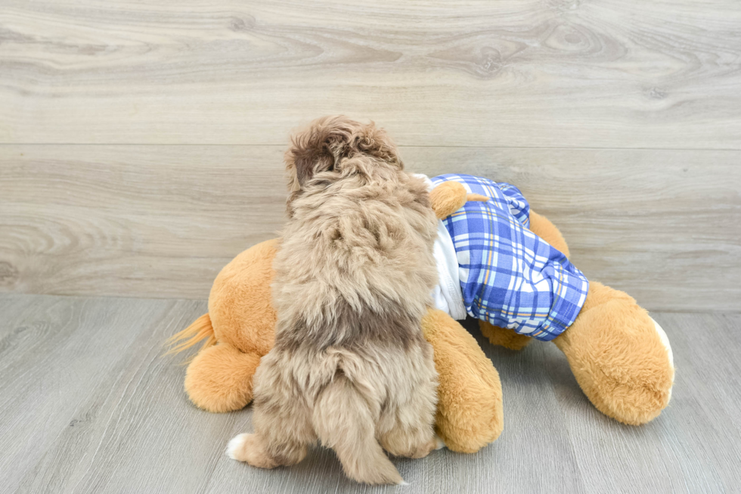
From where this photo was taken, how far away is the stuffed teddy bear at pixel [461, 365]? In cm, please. 49
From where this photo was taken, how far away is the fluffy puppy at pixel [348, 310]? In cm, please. 43
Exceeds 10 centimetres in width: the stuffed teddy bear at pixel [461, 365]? yes
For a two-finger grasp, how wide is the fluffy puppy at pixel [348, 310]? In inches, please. 4
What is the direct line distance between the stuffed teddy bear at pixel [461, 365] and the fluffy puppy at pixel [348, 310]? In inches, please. 5
